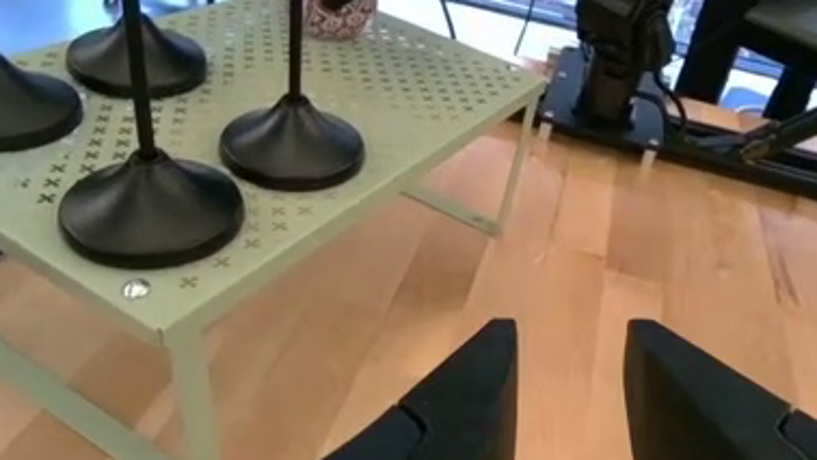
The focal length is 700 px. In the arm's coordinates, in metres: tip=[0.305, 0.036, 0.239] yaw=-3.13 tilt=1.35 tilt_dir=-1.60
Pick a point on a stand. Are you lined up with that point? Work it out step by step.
Stand: at (1, 109)
Going straight down, the gripper lands: below the image
Gap right in the image ≈ -0.220 m
Gap up in the image ≈ 0.205 m
Image right, in the arm's axes = (cos(yaw), sin(yaw)) = (cos(-3.13), sin(-3.13)) = (-1.000, -0.012)
Image up, in the arm's axes = (-sin(yaw), cos(yaw)) = (0.012, -1.000)
Move = gap right * image right + gap up * image up = -0.220 * (-1.000, -0.012) + 0.205 * (0.012, -1.000) = (0.222, -0.202) m
New position = tip + move = (0.305, 0.036) + (0.222, -0.202) = (0.527, -0.166) m
Distance to move = sqrt(0.222^2 + (-0.202)^2) = 0.300 m
Lined up (within 0.02 m)? 0.300 >= 0.02, so no
